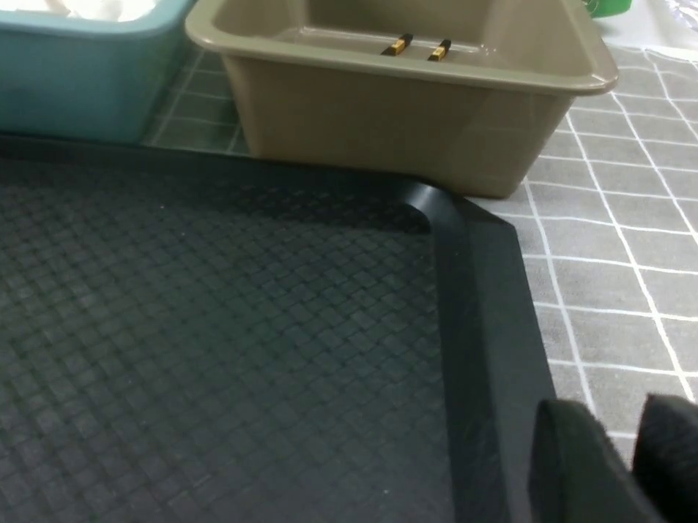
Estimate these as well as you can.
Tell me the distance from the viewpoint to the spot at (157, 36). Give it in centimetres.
About 37.1 centimetres.
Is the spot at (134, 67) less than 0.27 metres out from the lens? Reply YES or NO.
NO
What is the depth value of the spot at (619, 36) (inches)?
Approximately 25.1 inches.
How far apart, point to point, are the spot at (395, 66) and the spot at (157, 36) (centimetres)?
About 13.8 centimetres, straight-line.
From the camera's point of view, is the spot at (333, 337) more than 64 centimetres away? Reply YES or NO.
NO
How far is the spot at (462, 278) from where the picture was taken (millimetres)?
It's about 324 millimetres away.
